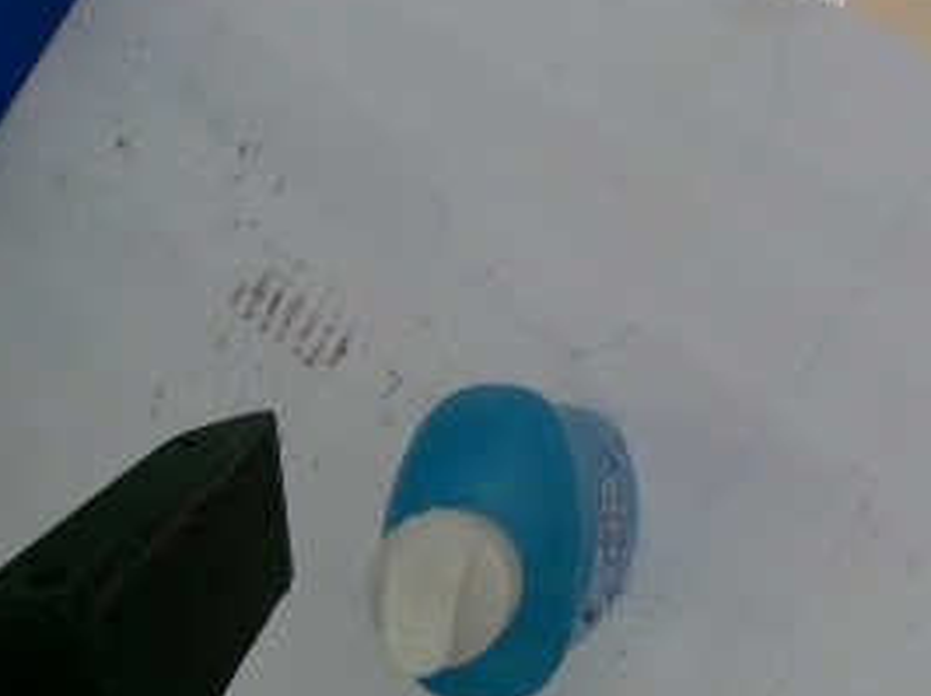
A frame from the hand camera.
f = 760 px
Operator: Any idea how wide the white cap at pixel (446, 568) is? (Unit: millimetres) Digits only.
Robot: 32
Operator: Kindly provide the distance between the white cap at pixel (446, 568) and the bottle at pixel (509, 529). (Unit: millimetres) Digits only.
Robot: 25
